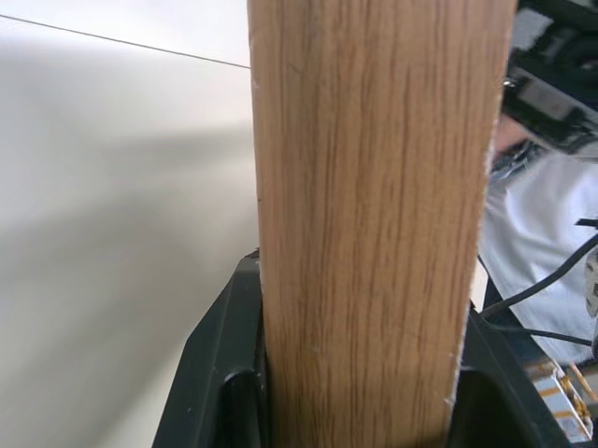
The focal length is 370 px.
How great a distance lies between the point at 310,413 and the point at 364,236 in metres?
0.03

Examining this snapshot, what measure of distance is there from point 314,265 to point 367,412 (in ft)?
0.09

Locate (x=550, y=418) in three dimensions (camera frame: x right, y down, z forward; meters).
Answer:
(0.038, 0.029, 0.055)

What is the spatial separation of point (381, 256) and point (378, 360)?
0.02 meters

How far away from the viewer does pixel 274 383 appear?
0.203 ft

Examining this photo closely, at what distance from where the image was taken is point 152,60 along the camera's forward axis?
0.785ft

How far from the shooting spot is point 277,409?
0.205 ft

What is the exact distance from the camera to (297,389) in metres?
0.06

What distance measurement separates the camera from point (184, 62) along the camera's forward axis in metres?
0.26

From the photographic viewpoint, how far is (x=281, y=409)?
6.2 cm

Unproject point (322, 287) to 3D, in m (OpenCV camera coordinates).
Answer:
(0.004, 0.009, 0.056)

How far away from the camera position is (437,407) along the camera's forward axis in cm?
5.9

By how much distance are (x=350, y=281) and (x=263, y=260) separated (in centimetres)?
1.5

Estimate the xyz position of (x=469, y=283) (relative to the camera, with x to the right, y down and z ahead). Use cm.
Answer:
(2.6, 0.9, 5.7)

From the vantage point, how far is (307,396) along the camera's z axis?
6.0 centimetres

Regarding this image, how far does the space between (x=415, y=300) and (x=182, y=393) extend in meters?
0.04

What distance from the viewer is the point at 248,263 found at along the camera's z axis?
0.08 metres
